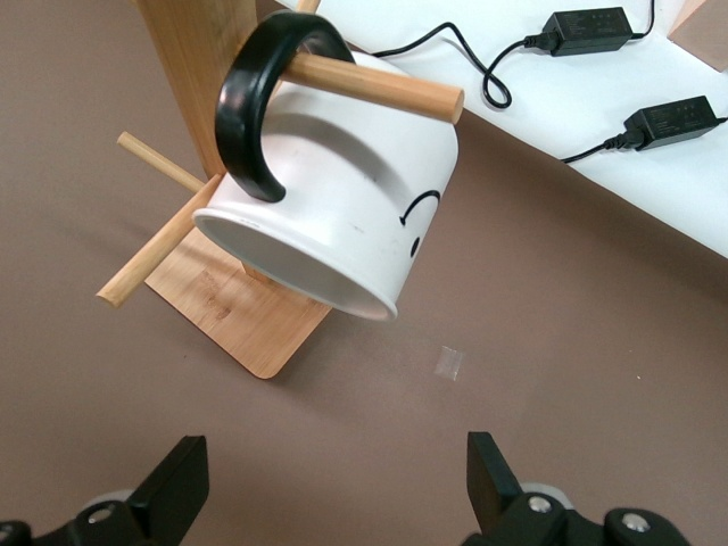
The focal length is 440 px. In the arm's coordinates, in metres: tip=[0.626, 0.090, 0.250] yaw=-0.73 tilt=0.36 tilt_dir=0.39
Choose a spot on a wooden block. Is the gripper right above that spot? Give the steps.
Wooden block: at (258, 321)
Spot straight below the gripper: (314, 408)
Error right in the picture ≈ -0.053 m
Error up in the picture ≈ 0.080 m
Picture right, in the arm's axes = (cos(yaw), sin(yaw)) = (cos(-0.73), sin(-0.73)) = (0.745, -0.667)
Picture up, in the arm's axes = (-sin(yaw), cos(yaw)) = (0.667, 0.745)
Move = error right × picture right + error up × picture up = -0.053 × (0.745, -0.667) + 0.080 × (0.667, 0.745) = (0.014, 0.095) m
Goal = tip + move = (0.626, 0.090) + (0.014, 0.095) = (0.640, 0.185) m
Distance to move = √(0.014² + 0.095²) = 0.096 m
Lined up (within 0.02 m)? 0.096 ≥ 0.02, so no
